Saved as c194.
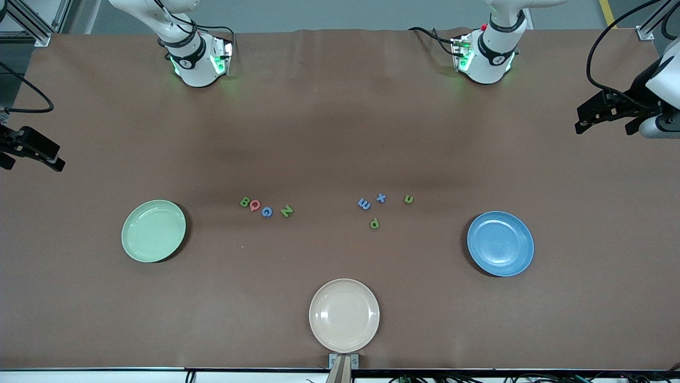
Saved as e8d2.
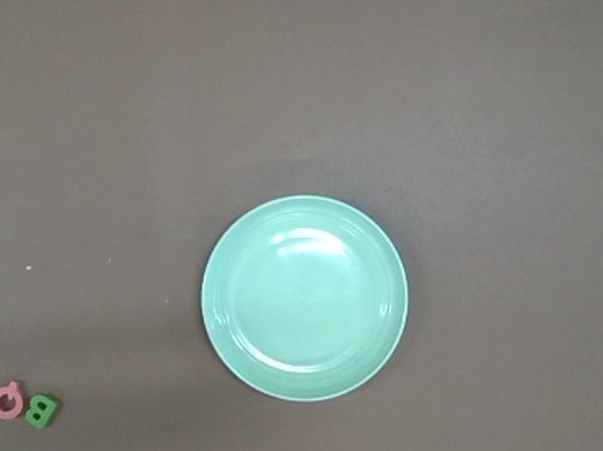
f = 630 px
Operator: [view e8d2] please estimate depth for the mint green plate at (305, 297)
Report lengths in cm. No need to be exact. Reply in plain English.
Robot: It's 62 cm away.
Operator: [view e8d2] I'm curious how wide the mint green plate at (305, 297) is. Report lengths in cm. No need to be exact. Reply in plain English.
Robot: Close to 20 cm.
